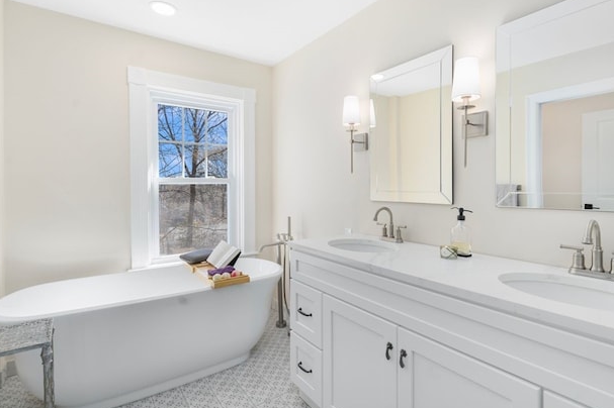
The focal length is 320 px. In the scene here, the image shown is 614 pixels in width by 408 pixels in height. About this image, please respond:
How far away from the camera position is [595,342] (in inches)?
29.8

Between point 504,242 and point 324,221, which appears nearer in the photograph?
point 504,242

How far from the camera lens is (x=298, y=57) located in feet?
9.56

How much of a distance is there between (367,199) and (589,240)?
1274 mm

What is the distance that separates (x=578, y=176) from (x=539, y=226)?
249 millimetres

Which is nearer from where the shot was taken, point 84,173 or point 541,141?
point 541,141

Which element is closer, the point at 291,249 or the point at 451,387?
the point at 451,387

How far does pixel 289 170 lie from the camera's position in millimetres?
3097

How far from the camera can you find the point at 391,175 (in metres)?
2.06

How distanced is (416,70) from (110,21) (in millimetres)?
2323

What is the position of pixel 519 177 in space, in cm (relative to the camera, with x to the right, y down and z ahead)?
(95, -12, 142)

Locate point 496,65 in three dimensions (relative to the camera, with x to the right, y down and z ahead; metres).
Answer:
(0.89, -0.65, 1.48)

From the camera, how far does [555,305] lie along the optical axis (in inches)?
33.7

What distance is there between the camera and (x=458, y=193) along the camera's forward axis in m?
1.68

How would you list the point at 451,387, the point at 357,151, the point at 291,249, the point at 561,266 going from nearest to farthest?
the point at 451,387 < the point at 561,266 < the point at 291,249 < the point at 357,151

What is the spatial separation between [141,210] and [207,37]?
156 centimetres

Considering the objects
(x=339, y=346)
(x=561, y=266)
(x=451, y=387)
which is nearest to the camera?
(x=451, y=387)

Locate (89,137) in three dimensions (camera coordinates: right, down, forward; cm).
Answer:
(-168, -51, 249)

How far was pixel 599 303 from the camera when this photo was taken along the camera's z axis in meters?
1.07

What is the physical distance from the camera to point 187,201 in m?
3.05

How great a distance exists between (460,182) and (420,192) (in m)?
0.25

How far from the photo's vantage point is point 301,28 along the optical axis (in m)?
2.52

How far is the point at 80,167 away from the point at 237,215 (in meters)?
1.36
